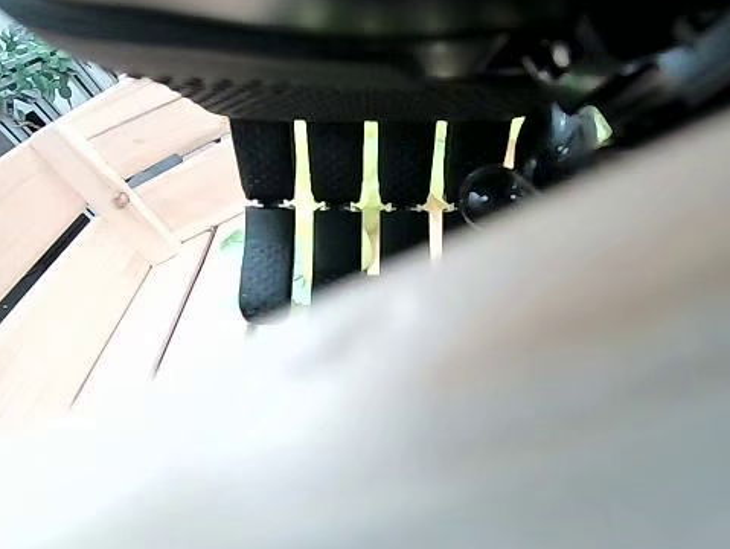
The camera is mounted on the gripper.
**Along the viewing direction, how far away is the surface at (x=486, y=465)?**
10.5 cm

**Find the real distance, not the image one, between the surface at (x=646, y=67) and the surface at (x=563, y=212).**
7.5 cm

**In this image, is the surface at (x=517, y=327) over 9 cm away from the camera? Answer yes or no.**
Yes

